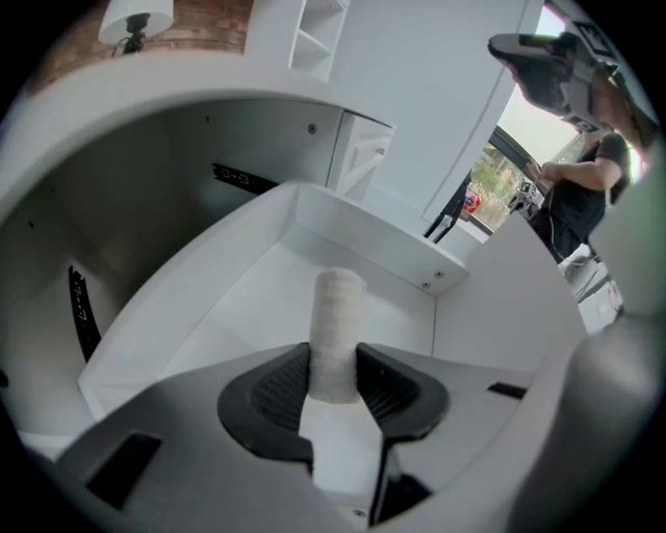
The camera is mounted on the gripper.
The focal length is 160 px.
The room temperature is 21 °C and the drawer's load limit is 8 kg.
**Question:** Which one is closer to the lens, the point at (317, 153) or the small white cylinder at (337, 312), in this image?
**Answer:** The small white cylinder at (337, 312).

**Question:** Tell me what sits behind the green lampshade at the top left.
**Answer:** The lampshade is actually white, and there is a brick wall behind it.

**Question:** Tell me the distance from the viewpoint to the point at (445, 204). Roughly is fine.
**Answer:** 854 mm.

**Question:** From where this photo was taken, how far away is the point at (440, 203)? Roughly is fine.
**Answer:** 863 mm.

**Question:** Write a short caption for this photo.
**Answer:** Gripper holding a white roll over a drawer

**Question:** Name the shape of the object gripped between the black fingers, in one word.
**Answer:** Cylinder

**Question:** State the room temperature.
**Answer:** 21 °C

